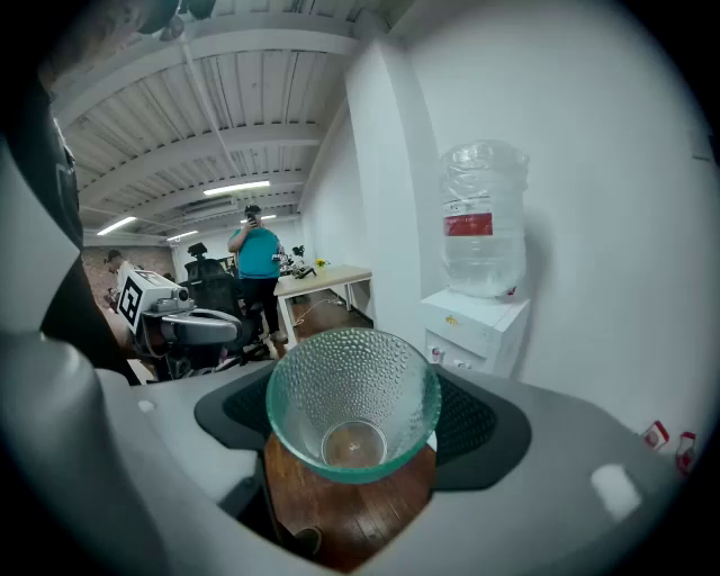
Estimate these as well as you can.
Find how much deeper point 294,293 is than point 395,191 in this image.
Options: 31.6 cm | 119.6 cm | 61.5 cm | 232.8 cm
61.5 cm
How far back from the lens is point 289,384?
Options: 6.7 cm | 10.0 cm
6.7 cm
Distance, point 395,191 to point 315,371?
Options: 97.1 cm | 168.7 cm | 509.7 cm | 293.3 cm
97.1 cm
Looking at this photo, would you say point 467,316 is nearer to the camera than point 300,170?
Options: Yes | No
Yes
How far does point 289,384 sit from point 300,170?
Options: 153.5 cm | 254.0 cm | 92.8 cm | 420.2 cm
420.2 cm
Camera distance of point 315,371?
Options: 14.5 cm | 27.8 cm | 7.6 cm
7.6 cm
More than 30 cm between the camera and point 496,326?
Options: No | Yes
Yes
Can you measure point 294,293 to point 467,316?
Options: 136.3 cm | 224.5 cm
136.3 cm
